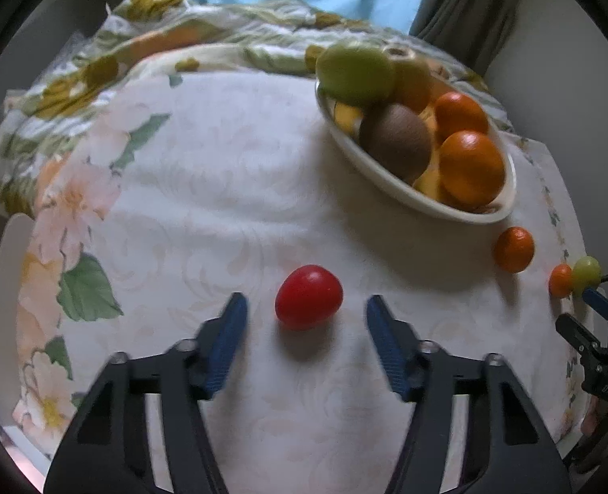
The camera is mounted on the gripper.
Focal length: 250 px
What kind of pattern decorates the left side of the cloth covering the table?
Peach flowers and green leaves
i need the depth for the point at <396, 143>
Report lengths in centimetres. Use a full sentence.
The camera sees the point at <396, 143> at a depth of 13 cm.
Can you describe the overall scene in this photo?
A gripper with two dark fingers reaches over a table covered with a pale cloth, with a small red tomato-like item between its fingertips. A white bowl of fruit sits toward the upper right, and a few small orange and green items lie at the right side. Patterned fabric and a dark curtain are visible in the background.
Depth ordering question: the floral tablecloth at <213, 183> in front of the fruit bowl at <426, 199> relative to the camera? (yes/no)
No
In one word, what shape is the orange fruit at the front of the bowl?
Round
So how far away from us is the red tomato at <308, 297> in this picture in centimetres? Use a full sentence.
Measured from the camera, the red tomato at <308, 297> is 11 cm away.
